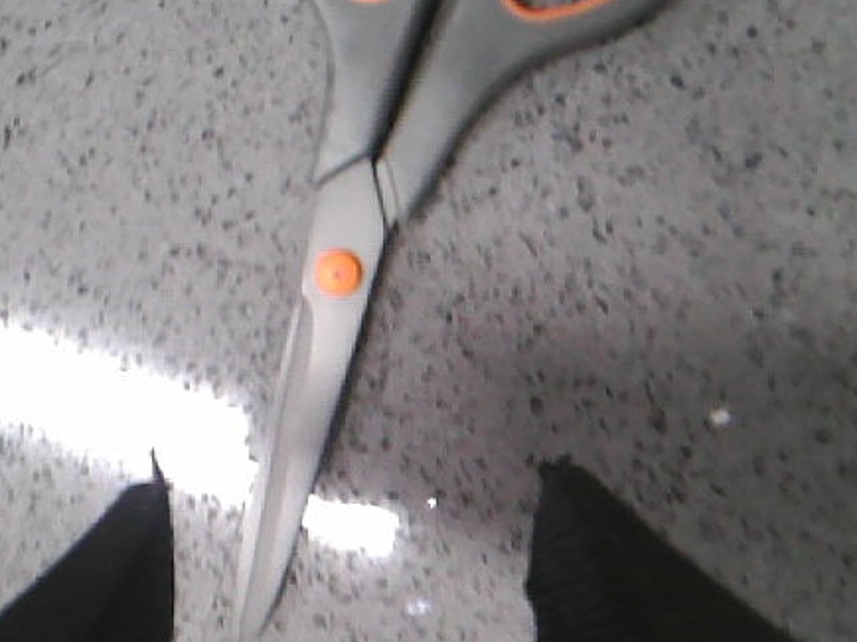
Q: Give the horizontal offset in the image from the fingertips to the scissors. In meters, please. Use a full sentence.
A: The horizontal offset in the image from the tool tip to the scissors is 0.015 m right.
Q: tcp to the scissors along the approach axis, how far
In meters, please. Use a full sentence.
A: To be level with the scissors, the gripper must still advance 0.105 m.
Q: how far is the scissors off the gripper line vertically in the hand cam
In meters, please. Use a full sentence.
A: Aligning the fingers with the scissors, as seen in the wrist camera, takes a vertical move of 0.047 m up.
